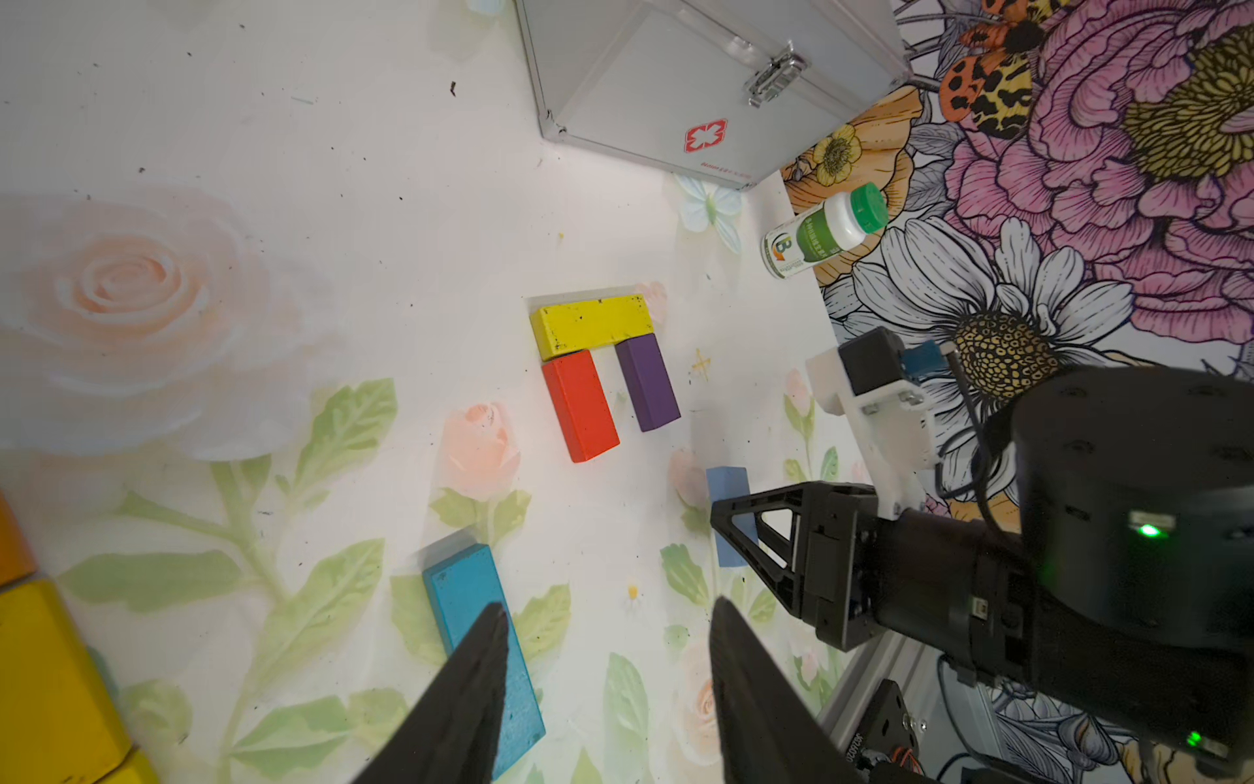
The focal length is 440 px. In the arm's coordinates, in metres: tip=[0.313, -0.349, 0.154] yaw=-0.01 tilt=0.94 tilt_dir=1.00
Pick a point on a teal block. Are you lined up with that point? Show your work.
Teal block: pixel (469, 597)
Spot straight below the gripper: (436, 569)
Gap right in the picture ~ 0.015 m
Gap up in the picture ~ -0.013 m
Picture right, in the arm's axes = (cos(yaw), sin(yaw)) = (cos(-0.01), sin(-0.01)) = (1.000, -0.010)
Picture up, in the arm's axes = (-sin(yaw), cos(yaw)) = (0.010, 1.000)
Move = gap right * picture right + gap up * picture up = 0.015 * (1.000, -0.010) + (-0.013) * (0.010, 1.000) = (0.015, -0.013) m
Target = tip + move = (0.313, -0.349) + (0.015, -0.013) = (0.328, -0.362) m
Length of the move = sqrt(0.015**2 + (-0.013)**2) = 0.01985 m
Lined up (within 0.02 m)? 0.01985 < 0.02, so yes
